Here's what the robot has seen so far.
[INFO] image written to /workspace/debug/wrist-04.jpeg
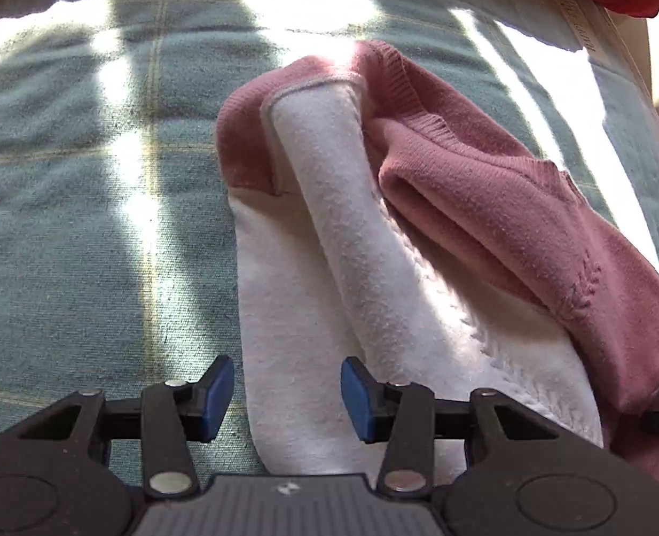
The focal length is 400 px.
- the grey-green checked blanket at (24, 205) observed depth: 19.2 cm.
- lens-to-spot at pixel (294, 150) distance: 19.9 cm.
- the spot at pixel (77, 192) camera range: 20.3 cm.
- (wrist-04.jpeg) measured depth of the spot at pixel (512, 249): 20.5 cm.
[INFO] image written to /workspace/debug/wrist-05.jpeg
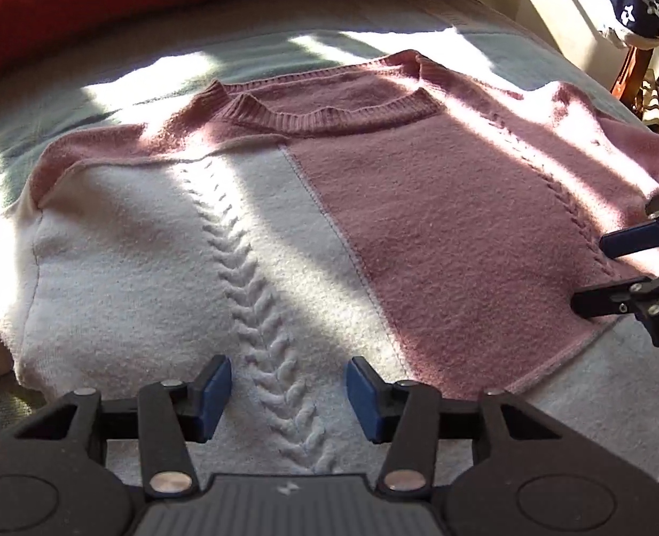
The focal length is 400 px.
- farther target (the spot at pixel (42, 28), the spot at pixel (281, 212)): The spot at pixel (42, 28).
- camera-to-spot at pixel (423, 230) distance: 21.6 cm.
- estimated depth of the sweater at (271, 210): 21.7 cm.
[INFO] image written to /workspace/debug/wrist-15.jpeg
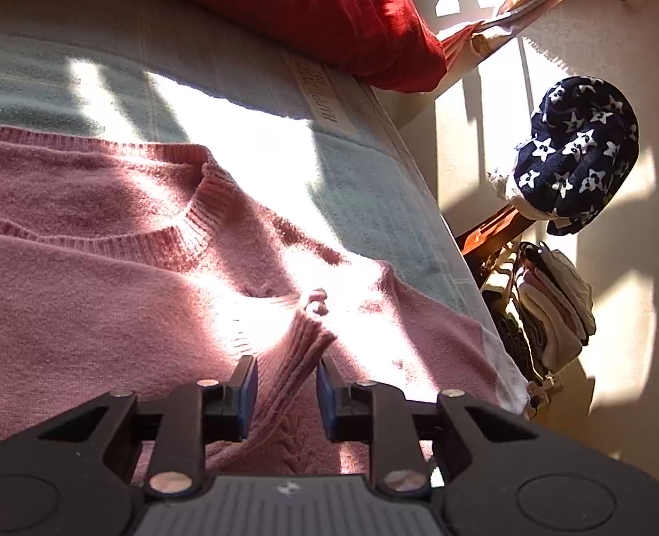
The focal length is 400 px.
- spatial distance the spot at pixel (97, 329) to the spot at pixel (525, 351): 95.6 cm.
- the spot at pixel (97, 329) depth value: 15.0 cm.
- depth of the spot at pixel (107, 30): 26.0 cm.
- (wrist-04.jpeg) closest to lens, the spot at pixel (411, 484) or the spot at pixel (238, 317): The spot at pixel (411, 484).
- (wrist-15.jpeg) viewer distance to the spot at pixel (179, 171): 23.0 cm.
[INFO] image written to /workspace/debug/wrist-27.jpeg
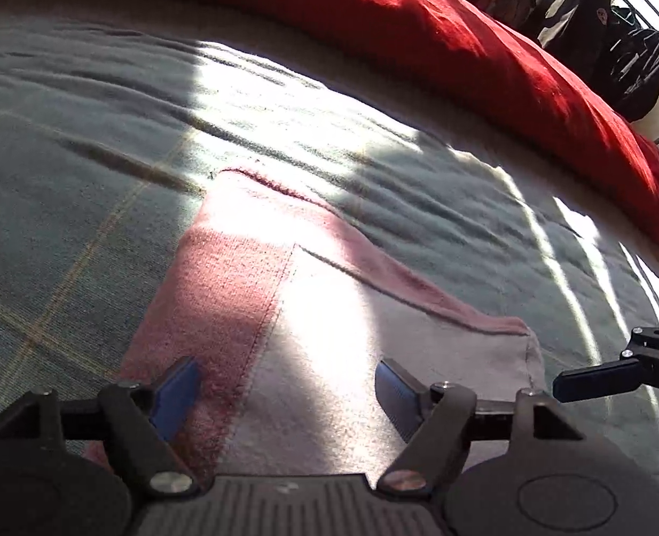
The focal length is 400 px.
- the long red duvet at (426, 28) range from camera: 54.1 cm.
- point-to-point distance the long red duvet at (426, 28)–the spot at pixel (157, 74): 42.6 cm.
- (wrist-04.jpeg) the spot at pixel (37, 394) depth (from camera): 17.3 cm.
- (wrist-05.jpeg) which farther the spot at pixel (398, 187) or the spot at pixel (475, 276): The spot at pixel (398, 187).
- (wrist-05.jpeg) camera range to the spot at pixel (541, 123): 32.3 cm.
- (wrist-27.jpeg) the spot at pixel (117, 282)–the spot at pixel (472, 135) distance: 55.1 cm.
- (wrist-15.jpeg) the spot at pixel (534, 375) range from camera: 88.4 cm.
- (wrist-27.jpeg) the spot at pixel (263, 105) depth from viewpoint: 38.5 cm.
